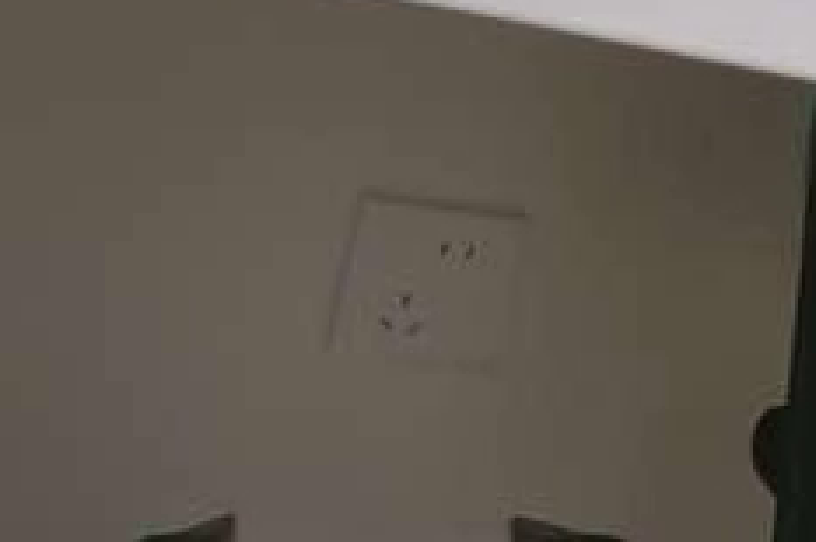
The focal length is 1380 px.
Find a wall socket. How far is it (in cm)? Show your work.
Location: (425, 281)
Opposite edges: (339, 273), (517, 291)
Apparent size = sqrt((517 - 339)**2 + (291 - 273)**2) = 179 px
Physical size ~ 8.9 cm
Depth = focal length * physical size / apparent size = 1380 * 8.9 / 179 = 68.6 cm
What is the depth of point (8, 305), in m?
0.624
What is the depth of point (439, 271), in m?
0.656
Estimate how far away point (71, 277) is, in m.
0.625
